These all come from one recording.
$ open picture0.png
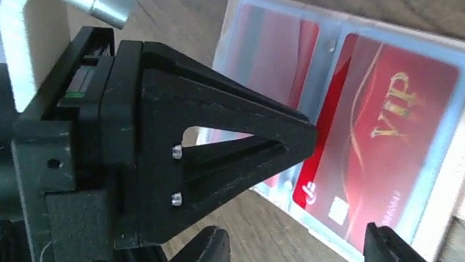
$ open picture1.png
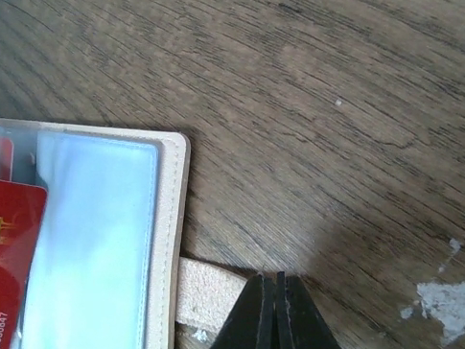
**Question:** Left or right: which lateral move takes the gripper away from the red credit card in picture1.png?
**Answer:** right

